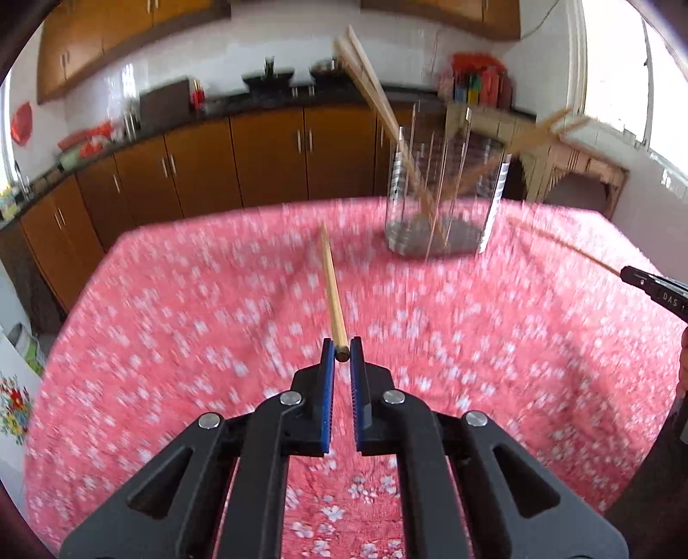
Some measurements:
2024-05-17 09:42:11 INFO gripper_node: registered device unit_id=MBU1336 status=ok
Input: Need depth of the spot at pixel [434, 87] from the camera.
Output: Depth: 154.5 cm.
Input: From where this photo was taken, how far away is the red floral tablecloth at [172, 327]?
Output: It's roughly 21.7 cm from the lens.
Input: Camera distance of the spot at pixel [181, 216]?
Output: The camera is 131.9 cm from the spot at pixel [181, 216].
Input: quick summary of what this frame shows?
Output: A gripper's two dark jaws reach over a table with a pink-red floral cloth, with wooden sticks and a wire basket on it and kitchen cabinets behind.
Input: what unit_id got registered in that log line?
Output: MBU1336
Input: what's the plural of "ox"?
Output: oxen
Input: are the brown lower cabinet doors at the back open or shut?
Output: Shut
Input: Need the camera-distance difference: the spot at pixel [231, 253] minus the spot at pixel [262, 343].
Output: by 10.0 cm
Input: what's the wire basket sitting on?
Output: The wire basket is on the table covered with the floral cloth.
